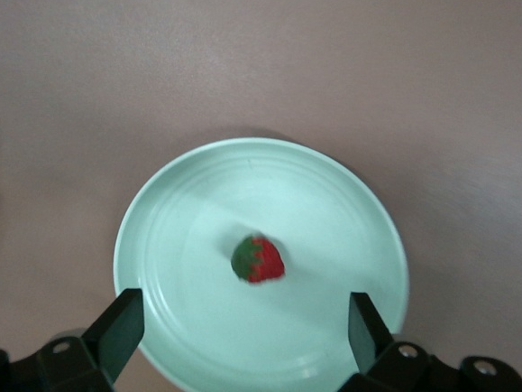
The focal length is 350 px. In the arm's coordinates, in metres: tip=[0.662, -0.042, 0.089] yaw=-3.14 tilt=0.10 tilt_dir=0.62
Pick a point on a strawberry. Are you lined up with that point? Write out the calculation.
Strawberry: pixel (257, 261)
Where the gripper would land: (261, 260)
Offset right in the image ≈ -0.003 m
Offset up in the image ≈ -0.001 m
Image right, in the arm's axes = (cos(yaw), sin(yaw)) = (cos(-3.14), sin(-3.14)) = (-1.000, -0.002)
Image up, in the arm's axes = (-sin(yaw), cos(yaw)) = (0.002, -1.000)
Move = offset right * image right + offset up * image up = -0.003 * (-1.000, -0.002) + (-0.001) * (0.002, -1.000) = (0.003, 0.001) m
New position = tip + move = (0.662, -0.042) + (0.003, 0.001) = (0.665, -0.041) m
Length of the move = sqrt(0.003^2 + 0.001^2) = 0.003 m
Lined up (within 0.02 m)? 0.003 < 0.02, so yes
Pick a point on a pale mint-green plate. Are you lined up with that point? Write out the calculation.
Pale mint-green plate: pixel (223, 333)
Where the gripper would land: (261, 260)
Offset right in the image ≈ -0.033 m
Offset up in the image ≈ -0.068 m
Image right, in the arm's axes = (cos(yaw), sin(yaw)) = (cos(-3.14), sin(-3.14)) = (-1.000, -0.002)
Image up, in the arm's axes = (-sin(yaw), cos(yaw)) = (0.002, -1.000)
Move = offset right * image right + offset up * image up = -0.033 * (-1.000, -0.002) + (-0.068) * (0.002, -1.000) = (0.033, 0.068) m
New position = tip + move = (0.662, -0.042) + (0.033, 0.068) = (0.695, 0.026) m
Length of the move = sqrt(0.033^2 + 0.068^2) = 0.076 m
Lined up (within 0.02 m)? 0.076 >= 0.02, so no
